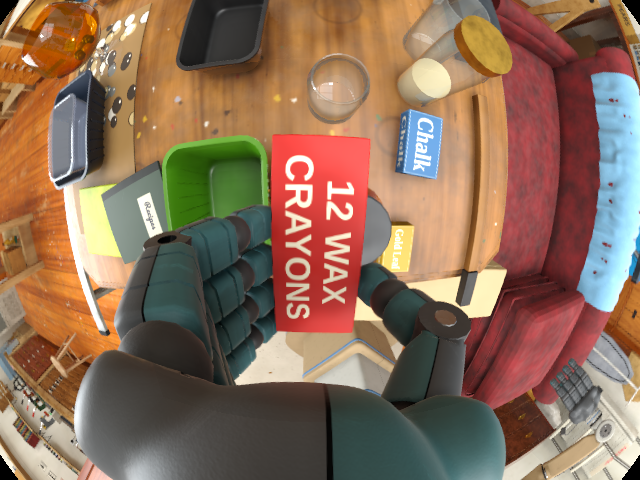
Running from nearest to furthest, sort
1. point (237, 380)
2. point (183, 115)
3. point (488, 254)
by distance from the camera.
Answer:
point (183, 115) → point (488, 254) → point (237, 380)

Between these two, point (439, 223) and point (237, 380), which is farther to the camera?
point (237, 380)

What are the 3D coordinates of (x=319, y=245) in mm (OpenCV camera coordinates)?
(0, 3, 148)

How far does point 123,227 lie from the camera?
32.8 cm

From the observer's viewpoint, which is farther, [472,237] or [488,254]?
[488,254]

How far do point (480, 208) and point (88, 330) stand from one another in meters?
2.986

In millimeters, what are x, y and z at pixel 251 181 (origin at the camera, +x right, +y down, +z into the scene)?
(-106, -91, 343)

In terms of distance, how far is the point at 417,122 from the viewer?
0.961 ft

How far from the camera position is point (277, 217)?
142 millimetres

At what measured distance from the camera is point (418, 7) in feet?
0.814

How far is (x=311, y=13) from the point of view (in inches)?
10.13

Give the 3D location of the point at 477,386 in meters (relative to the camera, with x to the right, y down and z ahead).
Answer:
(0.755, 0.702, 0.775)

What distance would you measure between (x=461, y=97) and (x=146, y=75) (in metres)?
0.581

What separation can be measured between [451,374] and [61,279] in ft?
9.164

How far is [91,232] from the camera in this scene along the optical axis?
33.1cm

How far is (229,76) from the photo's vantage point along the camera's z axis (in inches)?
11.38

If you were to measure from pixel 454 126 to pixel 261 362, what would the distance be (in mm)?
1657

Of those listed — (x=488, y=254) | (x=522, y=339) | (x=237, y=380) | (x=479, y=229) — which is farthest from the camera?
(x=237, y=380)

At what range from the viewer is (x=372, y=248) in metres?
0.215

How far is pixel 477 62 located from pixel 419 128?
16.0 cm

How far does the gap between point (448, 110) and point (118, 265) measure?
0.731m

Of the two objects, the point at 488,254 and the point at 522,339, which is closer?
the point at 488,254

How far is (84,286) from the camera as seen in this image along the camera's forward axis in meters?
0.650
